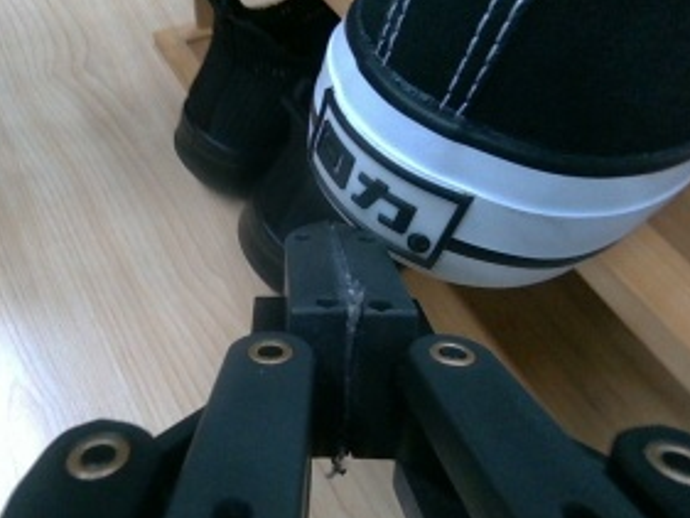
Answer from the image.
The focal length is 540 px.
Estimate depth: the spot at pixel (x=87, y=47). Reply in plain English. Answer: From where the picture was taken, the spot at pixel (x=87, y=47) is about 41.0 centimeters away.
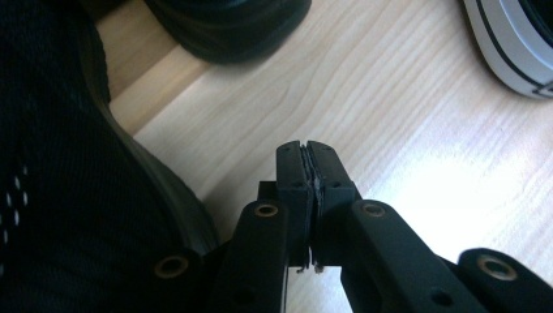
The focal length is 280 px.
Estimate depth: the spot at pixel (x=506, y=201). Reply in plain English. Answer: From where the picture was taken, the spot at pixel (x=506, y=201) is about 15.7 centimeters away.
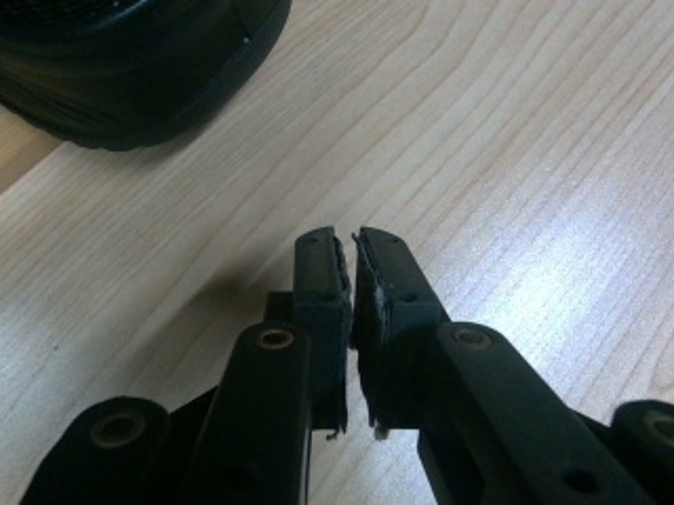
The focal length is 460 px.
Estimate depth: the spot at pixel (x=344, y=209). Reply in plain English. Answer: From where the picture was taken, the spot at pixel (x=344, y=209) is about 13.9 centimeters away.
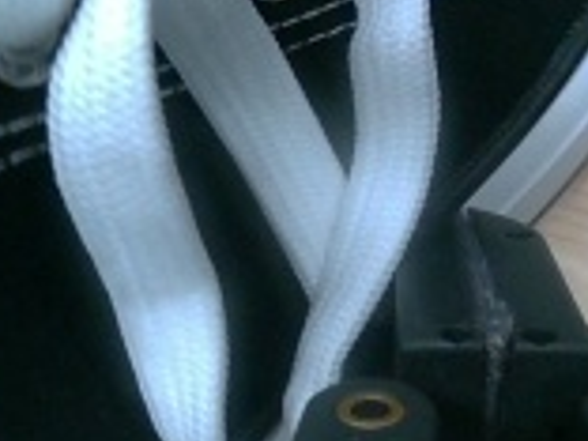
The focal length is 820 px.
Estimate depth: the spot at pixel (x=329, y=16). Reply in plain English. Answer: From where the picture was taken, the spot at pixel (x=329, y=16) is about 9.6 centimeters away.
